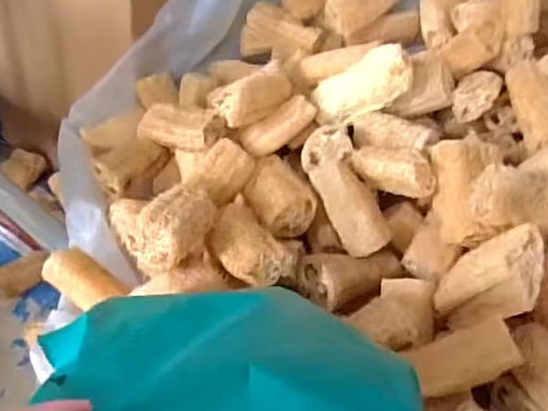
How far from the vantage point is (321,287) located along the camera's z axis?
2.181ft

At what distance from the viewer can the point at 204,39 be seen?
3.305 ft

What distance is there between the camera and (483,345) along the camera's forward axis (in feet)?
1.82

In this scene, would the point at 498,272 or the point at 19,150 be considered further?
the point at 19,150

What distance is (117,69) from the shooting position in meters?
0.91

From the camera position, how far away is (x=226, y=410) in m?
0.25

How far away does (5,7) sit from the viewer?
3.430 feet

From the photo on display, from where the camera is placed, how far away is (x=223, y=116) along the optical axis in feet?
2.42

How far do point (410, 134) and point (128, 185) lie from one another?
1.269 feet

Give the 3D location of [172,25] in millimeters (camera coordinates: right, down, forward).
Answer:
(-161, -285, 926)

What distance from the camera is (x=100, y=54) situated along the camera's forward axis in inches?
38.67

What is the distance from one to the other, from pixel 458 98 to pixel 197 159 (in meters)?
0.35

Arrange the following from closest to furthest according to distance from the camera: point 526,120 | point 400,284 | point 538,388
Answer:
point 538,388
point 400,284
point 526,120

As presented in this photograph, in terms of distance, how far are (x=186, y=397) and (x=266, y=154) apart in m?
0.55

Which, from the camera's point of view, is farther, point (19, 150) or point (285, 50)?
point (19, 150)

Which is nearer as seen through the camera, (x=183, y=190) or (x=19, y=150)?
(x=183, y=190)

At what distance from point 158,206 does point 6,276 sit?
1.764 ft

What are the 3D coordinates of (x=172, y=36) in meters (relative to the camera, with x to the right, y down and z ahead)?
(-0.165, -0.272, 0.944)

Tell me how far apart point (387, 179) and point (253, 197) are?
0.17m

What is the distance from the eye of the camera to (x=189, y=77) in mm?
934

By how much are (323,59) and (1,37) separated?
25.29 inches

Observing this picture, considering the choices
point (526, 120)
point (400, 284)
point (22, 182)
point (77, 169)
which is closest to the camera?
point (400, 284)

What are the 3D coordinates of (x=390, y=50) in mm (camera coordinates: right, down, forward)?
(147, -195, 752)
